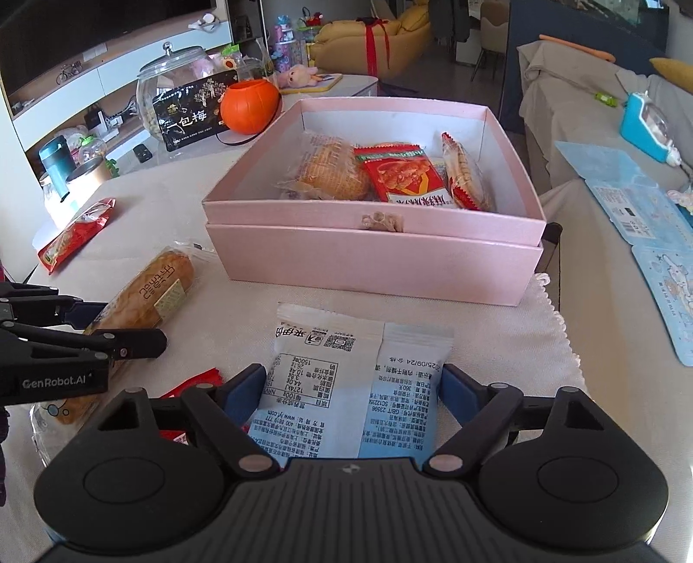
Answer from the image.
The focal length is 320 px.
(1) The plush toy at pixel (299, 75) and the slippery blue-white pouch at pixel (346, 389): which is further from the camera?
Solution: The plush toy
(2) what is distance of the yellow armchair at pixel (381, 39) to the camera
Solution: 54.1 in
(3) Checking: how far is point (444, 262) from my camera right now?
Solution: 6.8 in
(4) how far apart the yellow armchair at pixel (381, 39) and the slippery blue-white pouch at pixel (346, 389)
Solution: 75.1 in
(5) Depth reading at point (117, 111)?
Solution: 58.6 in
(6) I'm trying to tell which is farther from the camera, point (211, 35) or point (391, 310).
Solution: Point (211, 35)
